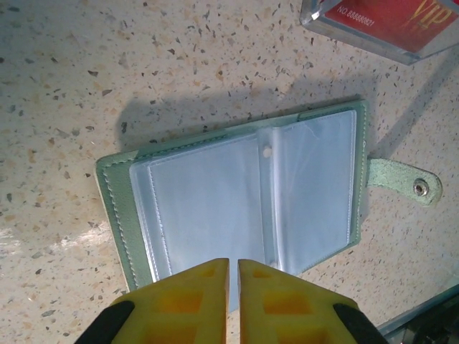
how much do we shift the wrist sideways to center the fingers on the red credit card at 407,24 Maybe 3.7 inches to the right.
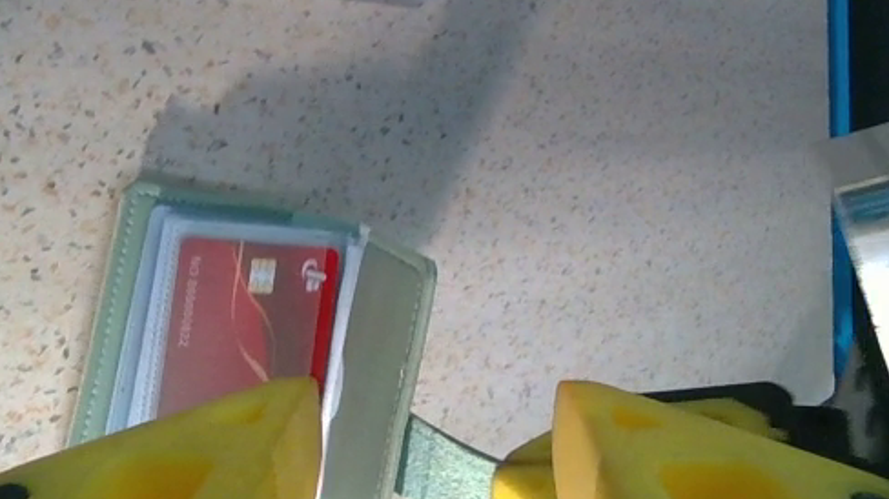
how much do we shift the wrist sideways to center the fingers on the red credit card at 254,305 Maybe 2.3 inches to the left.
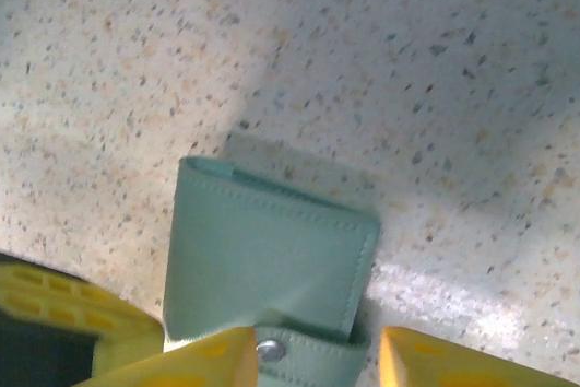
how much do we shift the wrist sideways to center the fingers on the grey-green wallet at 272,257 Maybe 0.6 inches to the left.
